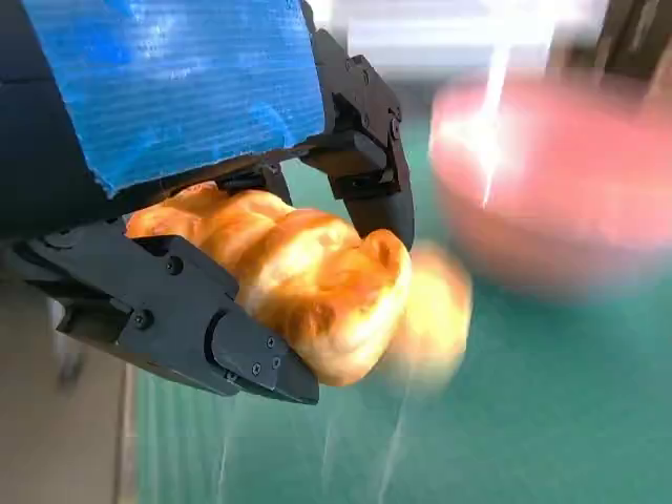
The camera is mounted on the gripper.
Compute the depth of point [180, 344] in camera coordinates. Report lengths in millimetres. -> The depth is 81 mm.
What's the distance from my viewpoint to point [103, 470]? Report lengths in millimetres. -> The camera is 207 mm from point [103, 470].
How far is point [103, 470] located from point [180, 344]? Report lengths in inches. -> 7.0 in or so.
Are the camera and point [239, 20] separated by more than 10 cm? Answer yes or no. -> No.
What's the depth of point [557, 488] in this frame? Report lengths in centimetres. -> It's 20.5 cm away.
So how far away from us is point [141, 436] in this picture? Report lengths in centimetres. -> Looks like 21.9 cm.
